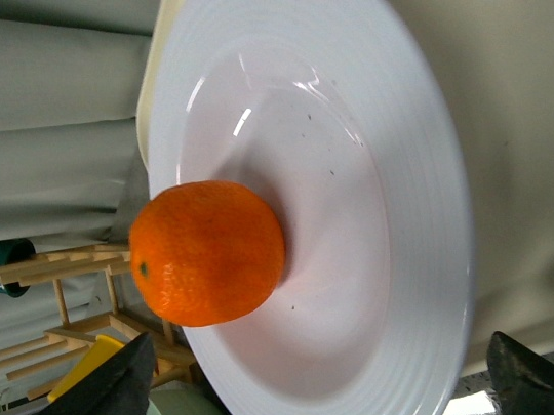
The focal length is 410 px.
(1) Looking at this photo, what's the depth of the orange in centimetres?
Solution: About 18.2 cm from the camera.
(2) the orange, width
[centimetres]
Solution: Maybe 7.5 cm.
(3) How far is the plate @ column 309, row 102 to the orange @ column 206, row 241 in centimetres?
Solution: Around 7.5 cm.
